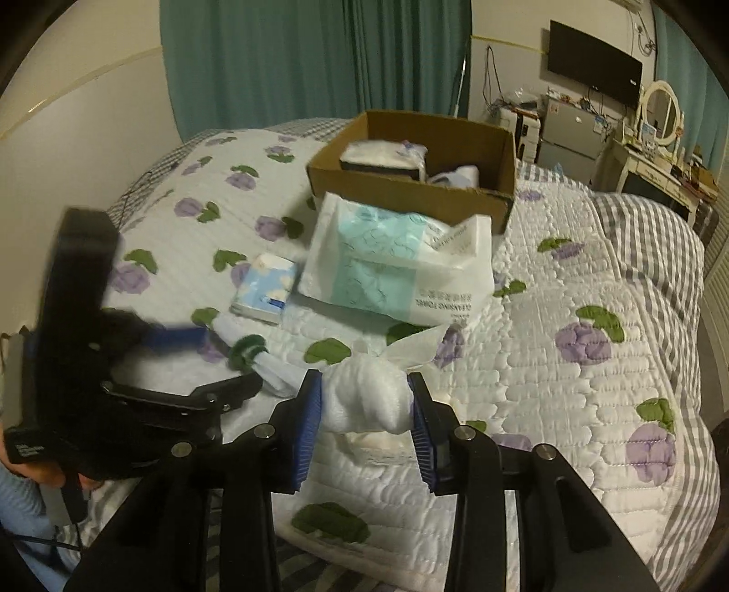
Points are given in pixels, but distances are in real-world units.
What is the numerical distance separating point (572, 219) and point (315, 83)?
1.847 meters

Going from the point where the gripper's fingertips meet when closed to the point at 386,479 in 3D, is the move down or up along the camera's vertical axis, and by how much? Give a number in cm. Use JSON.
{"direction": "down", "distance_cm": 6.9}

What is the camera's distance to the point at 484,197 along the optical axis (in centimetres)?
22.4

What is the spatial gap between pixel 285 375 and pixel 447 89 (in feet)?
7.498

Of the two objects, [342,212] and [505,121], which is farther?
[505,121]

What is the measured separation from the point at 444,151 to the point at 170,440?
45.0 centimetres

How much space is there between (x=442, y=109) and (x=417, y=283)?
7.187 ft

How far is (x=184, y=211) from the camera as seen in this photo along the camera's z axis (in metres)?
0.298

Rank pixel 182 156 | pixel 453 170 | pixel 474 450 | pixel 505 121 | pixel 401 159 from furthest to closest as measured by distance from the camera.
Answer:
pixel 505 121 > pixel 182 156 > pixel 453 170 > pixel 401 159 > pixel 474 450

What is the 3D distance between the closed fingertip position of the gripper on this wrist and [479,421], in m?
0.095

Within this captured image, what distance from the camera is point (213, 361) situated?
8.62 inches

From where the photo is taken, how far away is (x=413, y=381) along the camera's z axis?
112 millimetres

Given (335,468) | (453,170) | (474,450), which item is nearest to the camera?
(474,450)

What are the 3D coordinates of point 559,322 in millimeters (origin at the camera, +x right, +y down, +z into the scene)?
(162, 14, 191)

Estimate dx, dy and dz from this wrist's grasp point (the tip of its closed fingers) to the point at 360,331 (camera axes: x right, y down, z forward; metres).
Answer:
(-0.004, -0.012, 0.130)

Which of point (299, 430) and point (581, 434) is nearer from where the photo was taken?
point (299, 430)

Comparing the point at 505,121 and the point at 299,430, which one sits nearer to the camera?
the point at 299,430

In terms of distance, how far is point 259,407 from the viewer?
209 millimetres

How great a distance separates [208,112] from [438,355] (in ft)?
4.549

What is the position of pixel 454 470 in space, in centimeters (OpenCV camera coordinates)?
(2.5, 4.6, 6.5)

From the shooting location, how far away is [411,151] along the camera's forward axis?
24.1cm

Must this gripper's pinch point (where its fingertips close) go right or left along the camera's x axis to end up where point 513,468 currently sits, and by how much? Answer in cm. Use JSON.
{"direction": "right", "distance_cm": 4.2}

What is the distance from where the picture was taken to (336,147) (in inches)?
12.37

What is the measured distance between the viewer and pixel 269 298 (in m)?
0.265

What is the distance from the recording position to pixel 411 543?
99 mm

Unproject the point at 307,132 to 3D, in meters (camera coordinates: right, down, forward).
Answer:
(-0.126, -0.393, 0.545)

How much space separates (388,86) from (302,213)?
2.125 m
